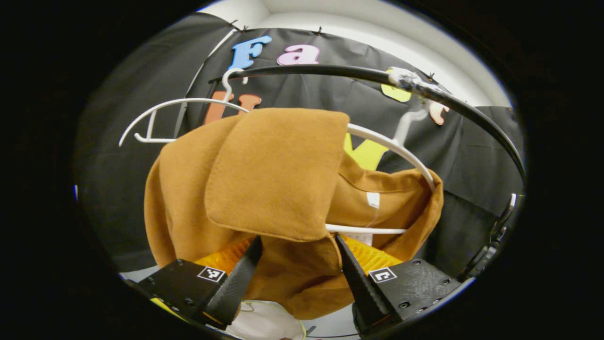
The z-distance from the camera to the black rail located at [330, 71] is 127 mm.
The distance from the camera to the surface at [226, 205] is 66 mm.
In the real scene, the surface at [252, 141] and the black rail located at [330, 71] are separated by 133 mm, point to point.
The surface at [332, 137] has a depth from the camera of 78 mm.
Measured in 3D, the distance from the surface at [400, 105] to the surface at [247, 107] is 755 mm.
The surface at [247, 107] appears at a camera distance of 640 mm.
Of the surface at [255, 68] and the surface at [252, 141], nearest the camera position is the surface at [252, 141].
